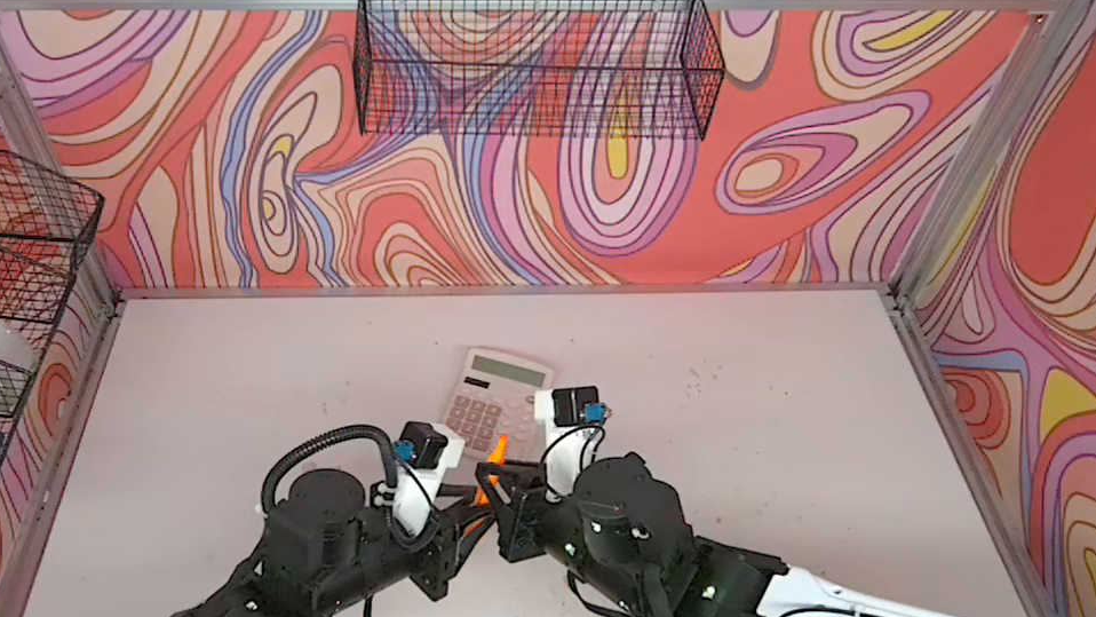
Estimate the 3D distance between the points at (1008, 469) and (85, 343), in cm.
126.6
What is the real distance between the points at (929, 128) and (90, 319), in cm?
119.9
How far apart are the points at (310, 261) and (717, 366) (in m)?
0.603
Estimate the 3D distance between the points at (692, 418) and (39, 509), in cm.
84.4
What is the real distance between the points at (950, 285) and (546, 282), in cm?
57.2
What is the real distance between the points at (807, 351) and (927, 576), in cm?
35.1
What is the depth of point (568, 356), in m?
1.160
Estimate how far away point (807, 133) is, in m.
1.101
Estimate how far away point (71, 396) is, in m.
1.167
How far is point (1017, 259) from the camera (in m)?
1.051
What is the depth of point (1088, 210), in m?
0.907
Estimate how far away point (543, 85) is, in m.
1.051
